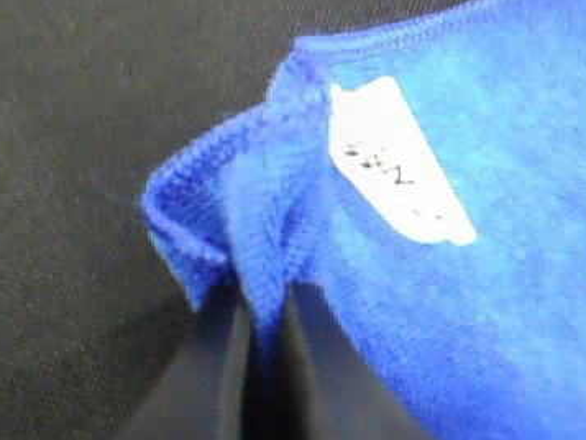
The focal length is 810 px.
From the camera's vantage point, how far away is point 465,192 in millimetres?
217

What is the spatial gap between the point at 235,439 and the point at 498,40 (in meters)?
0.19

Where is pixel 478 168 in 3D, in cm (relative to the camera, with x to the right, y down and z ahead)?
(5.0, -1.4, 22.1)

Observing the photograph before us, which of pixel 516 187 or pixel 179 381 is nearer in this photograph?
pixel 179 381

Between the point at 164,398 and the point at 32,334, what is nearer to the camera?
the point at 164,398

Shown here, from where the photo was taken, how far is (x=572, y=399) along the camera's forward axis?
193mm

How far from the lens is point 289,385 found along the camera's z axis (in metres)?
0.10

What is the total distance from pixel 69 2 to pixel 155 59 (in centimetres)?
4.3

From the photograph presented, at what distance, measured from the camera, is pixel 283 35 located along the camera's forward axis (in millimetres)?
266

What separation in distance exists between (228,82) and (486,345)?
0.378 ft

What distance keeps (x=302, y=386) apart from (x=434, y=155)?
13.9 centimetres

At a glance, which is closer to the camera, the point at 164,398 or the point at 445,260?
the point at 164,398

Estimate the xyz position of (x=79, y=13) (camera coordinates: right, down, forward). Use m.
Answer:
(-0.074, -0.071, 0.274)

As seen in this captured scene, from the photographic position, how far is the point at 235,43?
0.27 meters

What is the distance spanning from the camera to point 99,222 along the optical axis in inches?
9.17

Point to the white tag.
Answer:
(399, 161)

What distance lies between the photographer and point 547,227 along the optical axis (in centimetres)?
21.4

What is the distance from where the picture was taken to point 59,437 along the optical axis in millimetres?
203
